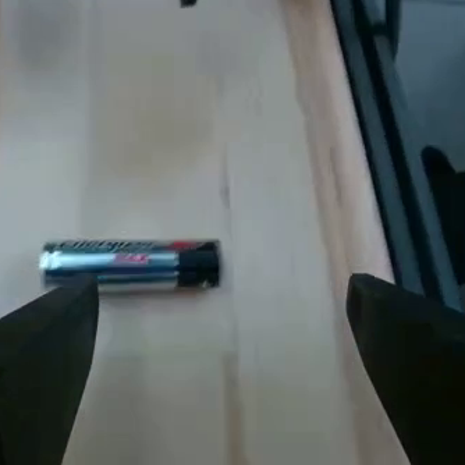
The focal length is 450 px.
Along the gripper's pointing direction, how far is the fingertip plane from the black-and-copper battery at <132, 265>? 1.6 cm or so.
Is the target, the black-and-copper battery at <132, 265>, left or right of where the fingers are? Pretty sure it's left.
